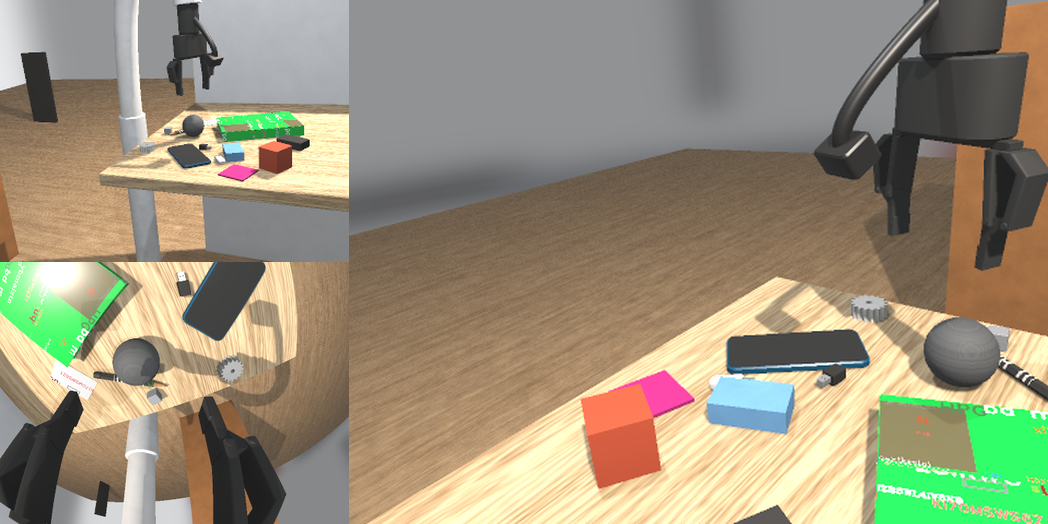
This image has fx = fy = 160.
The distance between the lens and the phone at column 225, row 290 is 168 millimetres.
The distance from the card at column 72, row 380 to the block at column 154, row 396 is 149 millimetres.
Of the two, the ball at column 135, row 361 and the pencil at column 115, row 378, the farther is the pencil.
